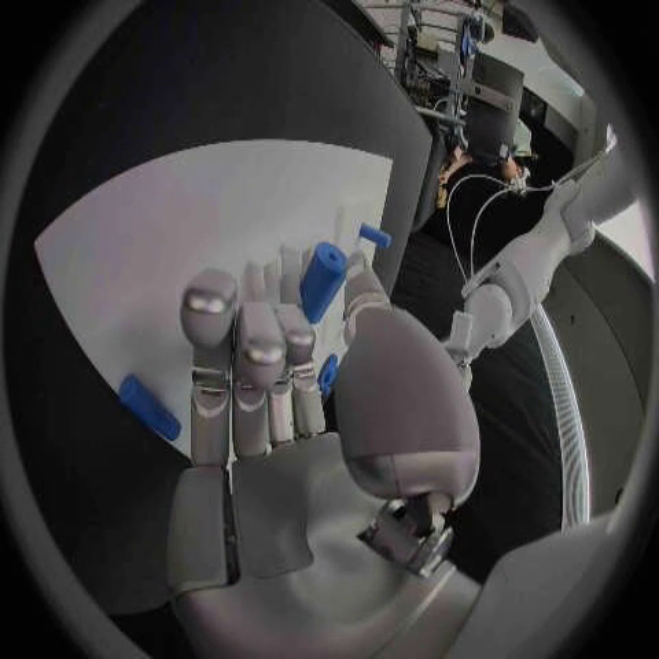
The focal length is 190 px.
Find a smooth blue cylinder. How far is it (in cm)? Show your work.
Pixel: (326, 271)
Endpoints: (304, 276), (337, 290)
Size in pixels = √((337 − 304)² + (290 − 276)²) = 36 px
Real size ≈ 3.0 cm
Distance = focal length × real size / size in pixels = 190 × 3.0 / 36 = 15.8 cm
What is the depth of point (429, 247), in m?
2.177
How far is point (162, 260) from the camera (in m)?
0.075
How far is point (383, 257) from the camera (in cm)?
45.7
